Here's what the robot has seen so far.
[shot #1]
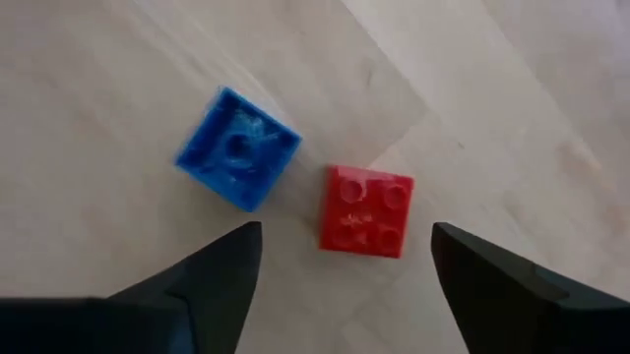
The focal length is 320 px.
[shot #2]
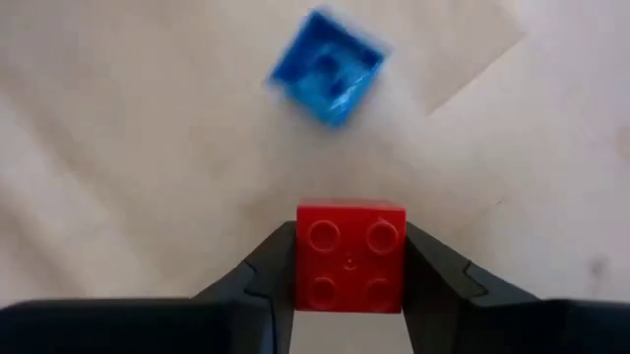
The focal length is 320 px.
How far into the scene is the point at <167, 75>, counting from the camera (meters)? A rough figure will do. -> 0.15 m.
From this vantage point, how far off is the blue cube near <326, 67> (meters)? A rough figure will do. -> 0.12 m.
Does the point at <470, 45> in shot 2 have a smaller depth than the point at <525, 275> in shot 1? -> No.
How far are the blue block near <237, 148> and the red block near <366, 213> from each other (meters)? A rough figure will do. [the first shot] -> 0.05 m.
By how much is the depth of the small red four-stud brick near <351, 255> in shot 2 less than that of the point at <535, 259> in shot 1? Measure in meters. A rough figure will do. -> 0.06 m.
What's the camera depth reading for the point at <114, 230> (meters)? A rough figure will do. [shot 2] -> 0.16 m.
